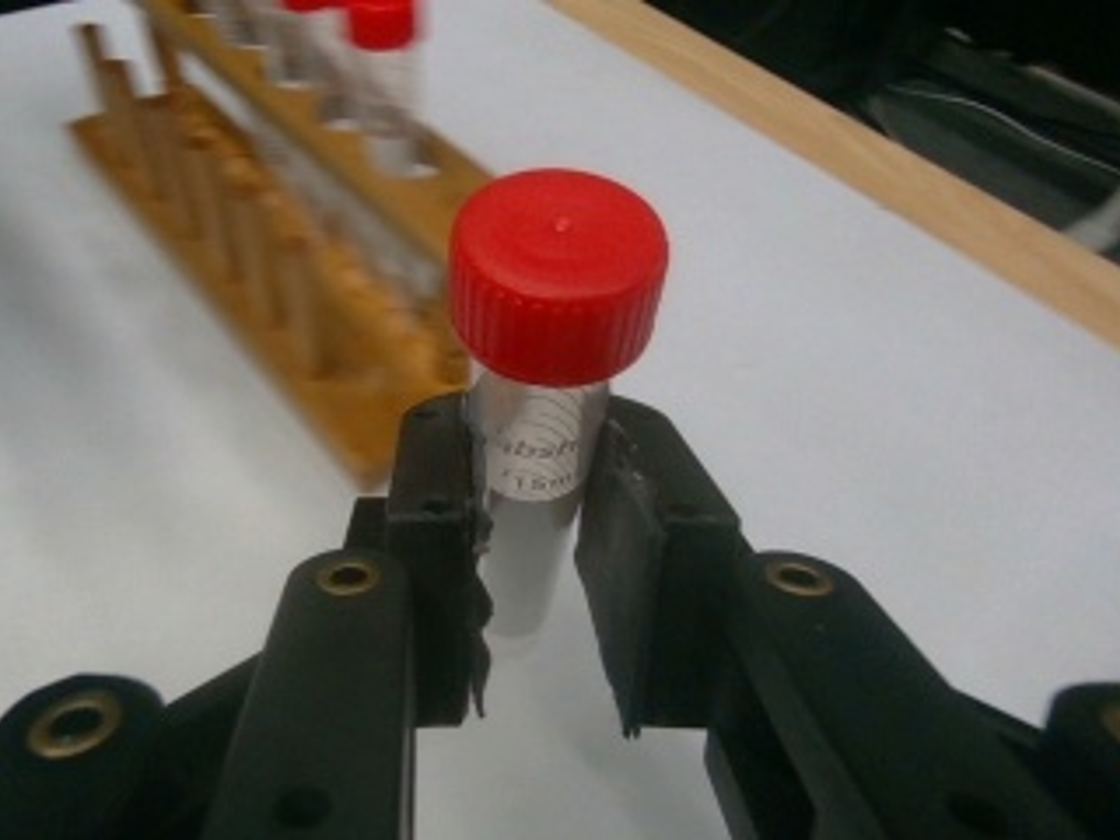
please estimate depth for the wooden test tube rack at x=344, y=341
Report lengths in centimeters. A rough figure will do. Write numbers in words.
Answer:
twenty-eight centimetres
